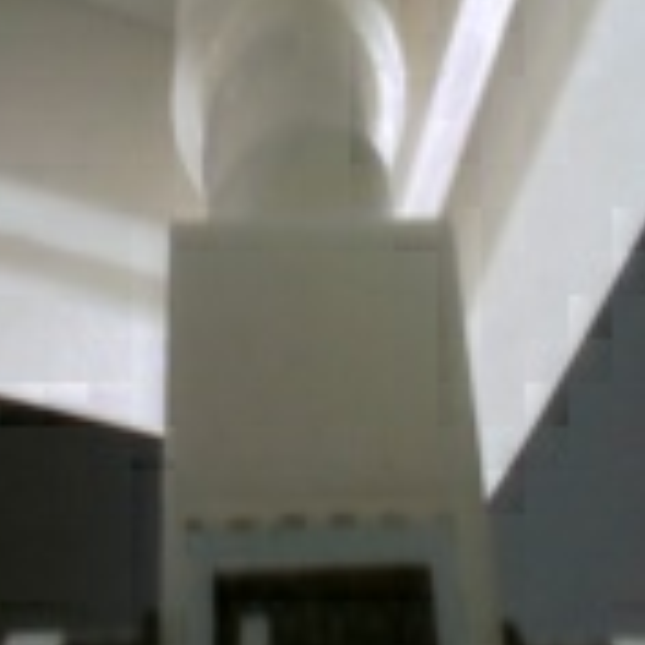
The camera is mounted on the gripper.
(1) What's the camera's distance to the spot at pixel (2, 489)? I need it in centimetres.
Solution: 21.3
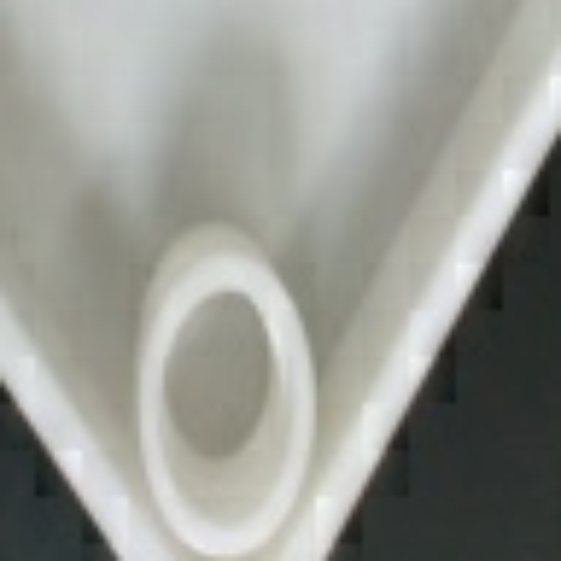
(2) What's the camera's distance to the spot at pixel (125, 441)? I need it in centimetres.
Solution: 17.9
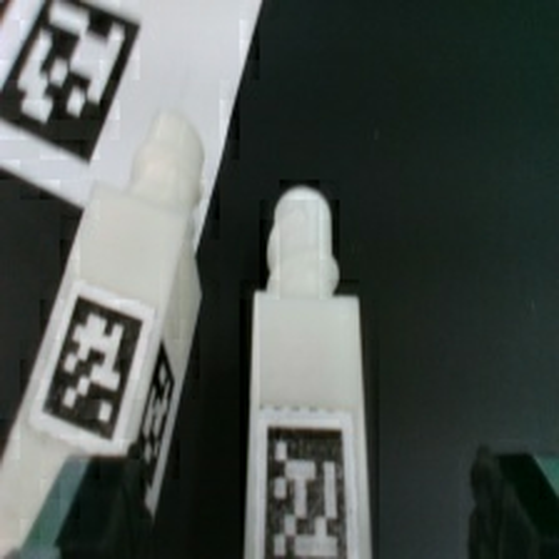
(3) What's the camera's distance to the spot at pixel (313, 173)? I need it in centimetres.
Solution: 16.2
